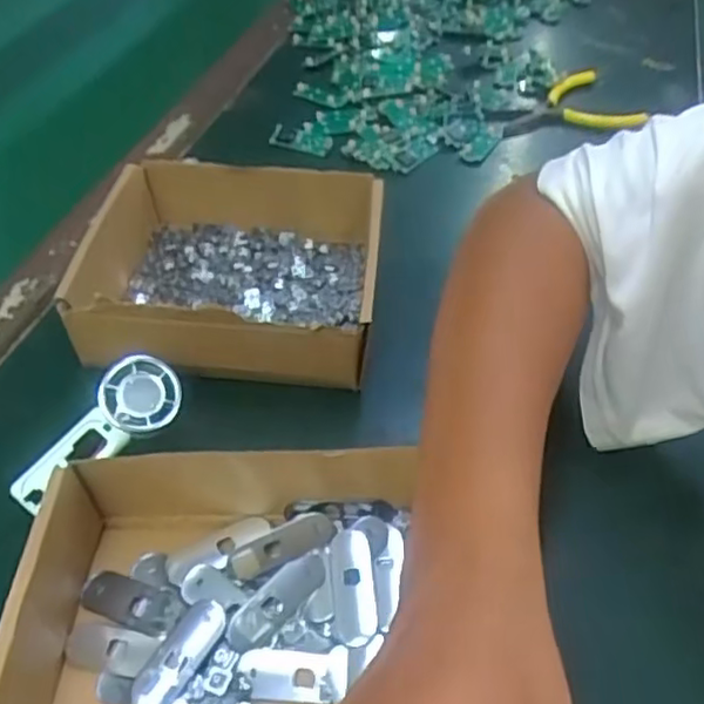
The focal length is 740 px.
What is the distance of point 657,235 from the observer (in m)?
0.307

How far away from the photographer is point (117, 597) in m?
0.320

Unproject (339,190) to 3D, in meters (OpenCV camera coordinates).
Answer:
(-0.008, -0.103, 0.471)

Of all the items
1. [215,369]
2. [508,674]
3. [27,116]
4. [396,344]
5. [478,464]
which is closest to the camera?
[508,674]

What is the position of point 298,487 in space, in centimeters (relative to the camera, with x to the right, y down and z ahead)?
(-2.4, 6.2, 33.6)

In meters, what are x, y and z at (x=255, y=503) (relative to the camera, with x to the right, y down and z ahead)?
(-0.045, 0.071, 0.344)

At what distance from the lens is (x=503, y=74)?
2.196 feet

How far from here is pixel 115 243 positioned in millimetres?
443

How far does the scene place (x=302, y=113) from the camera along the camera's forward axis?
0.625 meters

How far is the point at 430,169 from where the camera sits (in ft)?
1.863

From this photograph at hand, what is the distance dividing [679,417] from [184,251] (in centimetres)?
31.0

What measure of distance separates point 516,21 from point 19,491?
25.58 inches

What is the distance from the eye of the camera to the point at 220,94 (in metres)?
0.732

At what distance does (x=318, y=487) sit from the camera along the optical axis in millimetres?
336

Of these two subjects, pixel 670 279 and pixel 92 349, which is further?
pixel 92 349

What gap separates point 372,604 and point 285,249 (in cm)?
25.4

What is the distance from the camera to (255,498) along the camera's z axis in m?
0.341

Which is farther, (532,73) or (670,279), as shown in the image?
(532,73)

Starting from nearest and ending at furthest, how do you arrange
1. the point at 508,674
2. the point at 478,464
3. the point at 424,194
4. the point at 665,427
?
the point at 508,674, the point at 478,464, the point at 665,427, the point at 424,194

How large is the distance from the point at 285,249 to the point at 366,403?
0.130m

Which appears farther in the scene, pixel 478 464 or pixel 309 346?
pixel 309 346

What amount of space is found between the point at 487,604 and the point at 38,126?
0.987 metres

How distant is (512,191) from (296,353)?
0.137 metres
